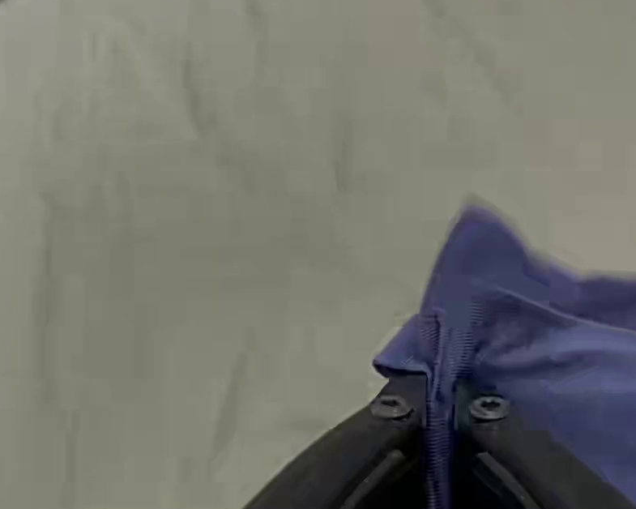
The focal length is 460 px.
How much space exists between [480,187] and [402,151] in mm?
56

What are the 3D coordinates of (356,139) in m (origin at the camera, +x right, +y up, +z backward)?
(0.024, 0.075, -0.293)

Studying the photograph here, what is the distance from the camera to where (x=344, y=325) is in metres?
0.229

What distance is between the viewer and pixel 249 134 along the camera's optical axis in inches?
12.26

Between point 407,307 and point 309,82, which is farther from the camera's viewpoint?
point 309,82

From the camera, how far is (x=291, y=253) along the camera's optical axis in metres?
0.256

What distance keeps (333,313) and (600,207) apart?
0.166m

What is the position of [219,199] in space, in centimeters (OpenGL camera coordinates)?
(-6.2, 3.2, -28.5)

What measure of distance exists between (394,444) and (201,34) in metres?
0.409

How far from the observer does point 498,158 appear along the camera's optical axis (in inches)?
10.42

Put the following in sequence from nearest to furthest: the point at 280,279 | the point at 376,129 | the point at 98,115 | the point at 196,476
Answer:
the point at 196,476
the point at 280,279
the point at 376,129
the point at 98,115

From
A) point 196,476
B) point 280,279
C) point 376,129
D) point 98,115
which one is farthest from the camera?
point 98,115

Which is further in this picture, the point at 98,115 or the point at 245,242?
the point at 98,115

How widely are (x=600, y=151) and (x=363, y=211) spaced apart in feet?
0.527

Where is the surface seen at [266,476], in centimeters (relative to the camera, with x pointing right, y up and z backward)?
(-2.8, -10.0, -19.9)

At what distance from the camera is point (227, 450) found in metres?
0.208

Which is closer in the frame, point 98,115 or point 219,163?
point 219,163

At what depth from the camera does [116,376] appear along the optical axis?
0.775 feet

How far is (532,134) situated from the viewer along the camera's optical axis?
10.64 inches

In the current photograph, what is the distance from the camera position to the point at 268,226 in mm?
268

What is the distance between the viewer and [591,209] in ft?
0.768

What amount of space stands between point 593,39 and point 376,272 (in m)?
0.288

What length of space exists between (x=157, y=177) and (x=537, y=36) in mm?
320
